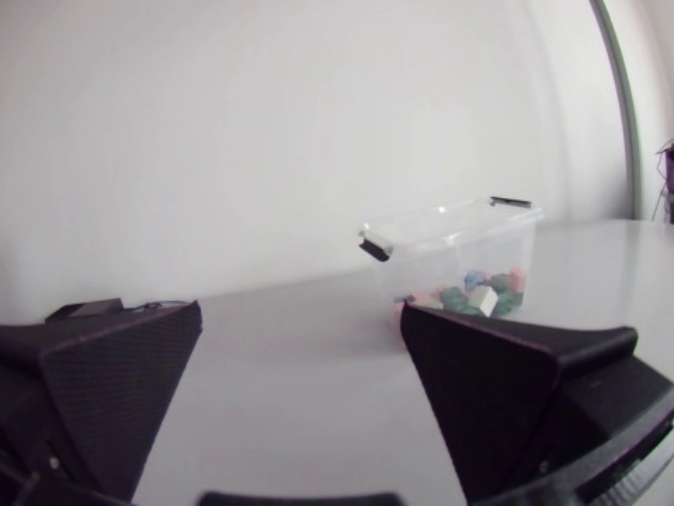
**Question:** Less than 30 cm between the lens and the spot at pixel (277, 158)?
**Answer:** no

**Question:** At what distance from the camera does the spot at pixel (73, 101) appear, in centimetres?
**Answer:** around 60.7 cm

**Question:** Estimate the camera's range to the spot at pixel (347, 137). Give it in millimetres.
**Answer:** around 768 mm

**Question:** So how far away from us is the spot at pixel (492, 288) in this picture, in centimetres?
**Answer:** around 44.7 cm

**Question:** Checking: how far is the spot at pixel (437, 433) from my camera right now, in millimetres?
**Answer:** around 300 mm

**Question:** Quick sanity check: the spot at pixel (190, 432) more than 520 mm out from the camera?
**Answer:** no

